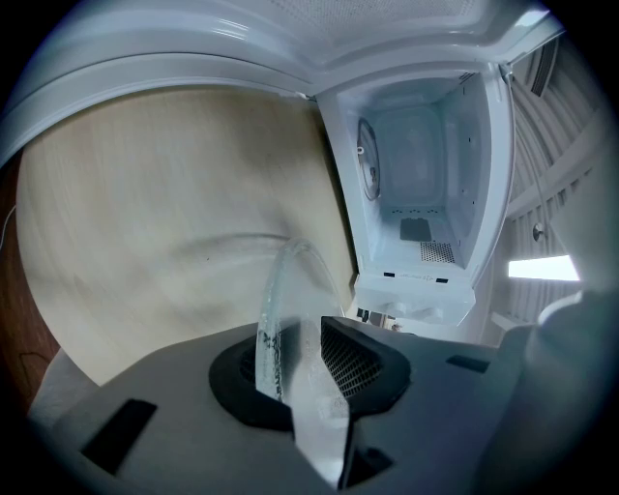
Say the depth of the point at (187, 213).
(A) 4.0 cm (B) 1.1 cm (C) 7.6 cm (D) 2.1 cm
C
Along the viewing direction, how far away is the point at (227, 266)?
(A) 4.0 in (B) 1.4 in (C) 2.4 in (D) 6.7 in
A
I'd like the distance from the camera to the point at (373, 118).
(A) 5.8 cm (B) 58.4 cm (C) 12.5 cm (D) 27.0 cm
D
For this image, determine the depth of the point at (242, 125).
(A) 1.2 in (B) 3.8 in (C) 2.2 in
B
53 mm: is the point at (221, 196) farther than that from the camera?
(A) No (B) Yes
B
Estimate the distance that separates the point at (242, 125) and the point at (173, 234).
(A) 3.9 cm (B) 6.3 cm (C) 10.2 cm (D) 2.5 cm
C
